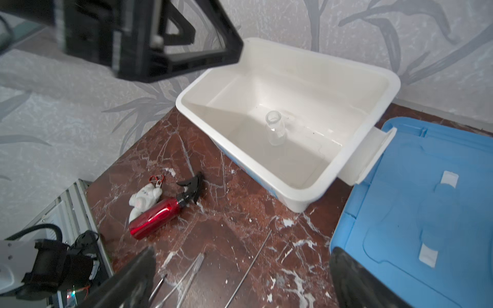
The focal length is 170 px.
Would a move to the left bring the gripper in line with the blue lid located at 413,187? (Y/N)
N
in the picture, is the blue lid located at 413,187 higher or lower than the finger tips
The blue lid located at 413,187 is higher in the picture.
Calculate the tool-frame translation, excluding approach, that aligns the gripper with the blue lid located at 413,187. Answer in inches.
Go 12.6 inches to the right and 4.1 inches down.
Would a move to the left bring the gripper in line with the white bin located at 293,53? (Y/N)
N
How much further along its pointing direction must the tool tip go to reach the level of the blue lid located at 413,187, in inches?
Close to 7.6 inches.
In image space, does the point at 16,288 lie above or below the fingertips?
The point at 16,288 appears below the fingertips in the frame.
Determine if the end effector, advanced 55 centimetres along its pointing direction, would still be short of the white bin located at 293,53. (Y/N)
N
